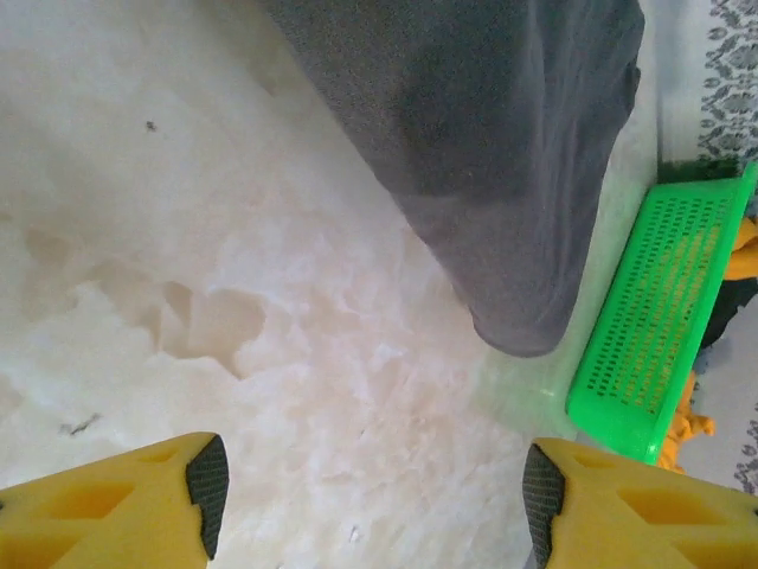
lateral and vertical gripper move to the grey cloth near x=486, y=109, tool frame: 0.033 meters right, 0.059 meters up
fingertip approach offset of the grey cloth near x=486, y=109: 0.080 meters
